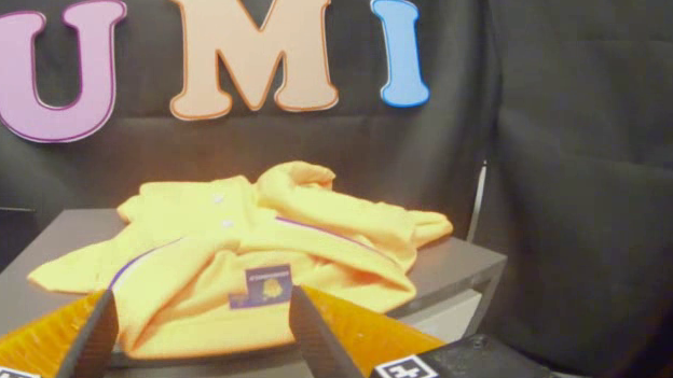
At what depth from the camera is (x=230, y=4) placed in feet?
1.77

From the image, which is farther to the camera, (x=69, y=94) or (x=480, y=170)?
(x=480, y=170)

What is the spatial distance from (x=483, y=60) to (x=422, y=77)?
0.29 meters

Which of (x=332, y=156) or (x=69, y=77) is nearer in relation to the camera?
(x=69, y=77)

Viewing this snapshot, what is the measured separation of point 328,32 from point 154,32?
34.0cm

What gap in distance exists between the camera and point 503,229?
41.37 inches

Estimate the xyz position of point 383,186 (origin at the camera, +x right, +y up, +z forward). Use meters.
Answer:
(0.105, 0.004, 0.782)

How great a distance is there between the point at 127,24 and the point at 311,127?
41.0cm

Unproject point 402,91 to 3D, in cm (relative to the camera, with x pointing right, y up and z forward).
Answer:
(15.9, 23.8, 75.6)

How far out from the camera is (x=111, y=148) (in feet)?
1.72

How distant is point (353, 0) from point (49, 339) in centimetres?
79.3

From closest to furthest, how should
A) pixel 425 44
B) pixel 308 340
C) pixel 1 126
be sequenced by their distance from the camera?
pixel 308 340 → pixel 1 126 → pixel 425 44

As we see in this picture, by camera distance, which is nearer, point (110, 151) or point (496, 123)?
point (110, 151)

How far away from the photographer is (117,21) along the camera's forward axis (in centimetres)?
45.8

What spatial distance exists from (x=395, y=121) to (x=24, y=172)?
76.9 cm

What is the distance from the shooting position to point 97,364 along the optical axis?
0.09 metres

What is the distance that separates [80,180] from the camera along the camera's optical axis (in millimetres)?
512

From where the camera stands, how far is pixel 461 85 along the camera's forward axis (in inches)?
32.71

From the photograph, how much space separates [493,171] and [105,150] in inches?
41.18

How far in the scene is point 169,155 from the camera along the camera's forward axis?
571mm

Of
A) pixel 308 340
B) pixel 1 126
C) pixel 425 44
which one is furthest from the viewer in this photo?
pixel 425 44

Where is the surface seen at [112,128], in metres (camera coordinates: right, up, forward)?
(-0.383, 0.118, 0.515)

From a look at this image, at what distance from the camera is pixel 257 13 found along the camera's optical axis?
57.1 cm
